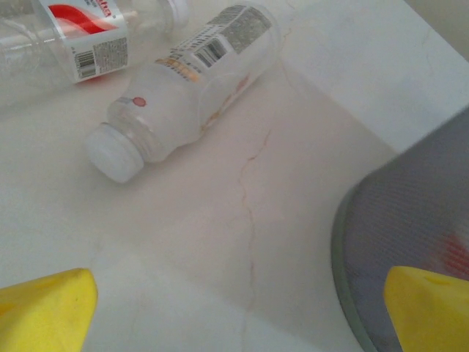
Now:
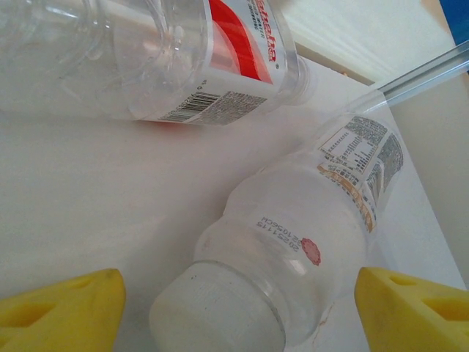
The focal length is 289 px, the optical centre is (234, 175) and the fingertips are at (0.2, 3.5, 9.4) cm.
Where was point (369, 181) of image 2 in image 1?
[197, 52]
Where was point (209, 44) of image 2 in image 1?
[58, 30]
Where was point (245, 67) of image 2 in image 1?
[90, 29]
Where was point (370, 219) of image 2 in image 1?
[192, 73]
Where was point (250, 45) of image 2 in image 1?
[85, 16]
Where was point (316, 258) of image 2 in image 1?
[142, 104]
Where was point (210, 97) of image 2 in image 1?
[86, 53]
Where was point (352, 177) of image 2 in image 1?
[178, 55]
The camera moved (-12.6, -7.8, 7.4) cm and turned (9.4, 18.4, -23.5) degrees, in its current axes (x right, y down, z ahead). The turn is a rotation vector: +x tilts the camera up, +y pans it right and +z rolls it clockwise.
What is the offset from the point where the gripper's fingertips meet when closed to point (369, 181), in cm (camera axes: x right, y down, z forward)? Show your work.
In image 1: (197, 52)
Lens distortion: small
Corrected for the turn = (197, 52) rotated by (-9.4, -18.4, 23.5) degrees = (149, 74)
Parallax in x = 149 - 369 = -220 px
Pixels from centre = 149 - 234 = -85 px
Depth = (focal length · move right - pixels from centre · move ahead) / parallax = (289 · (-12.6) - (-85) · 7.4) / (-220) = (-3641.4 - (-629)) / (-220) = -3012.4 / (-220) = 13.7 cm
Right of the camera = (x - centre x) · depth / focal length = (369 - 234) · 13.7 / 289 = 6.4 cm
Down from the camera = (y - centre y) · depth / focal length = (181 - 175) · 13.7 / 289 = 0.3 cm
Offset = (right, down, depth) - fingertips = (6.4, 0.3, 13.7) - (0.2, 3.5, 9.4) = (6.2, -3.2, 4.3) cm
Between the fingers? no
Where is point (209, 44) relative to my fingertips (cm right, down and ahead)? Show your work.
In image 1: (58, 30)
Lens distortion: small
Corrected for the turn = (58, 30) rotated by (-9.4, -18.4, 23.5) degrees = (10, -27)
Parallax in x = 10 - 209 = -199 px
Pixels from centre = 10 - 234 = -224 px
Depth = (focal length · move right - pixels from centre · move ahead) / parallax = (289 · (-12.6) - (-224) · 7.4) / (-199) = (-3641.4 - (-1657.6)) / (-199) = -1983.8 / (-199) = 10.0 cm
Right of the camera = (x - centre x) · depth / focal length = (209 - 234) · 10.0 / 289 = -0.9 cm
Down from the camera = (y - centre y) · depth / focal length = (44 - 175) · 10.0 / 289 = -4.5 cm
Offset = (right, down, depth) - fingertips = (-0.9, -4.5, 10.0) - (0.2, 3.5, 9.4) = (-1.1, -8.0, 0.6) cm
Between the fingers? no
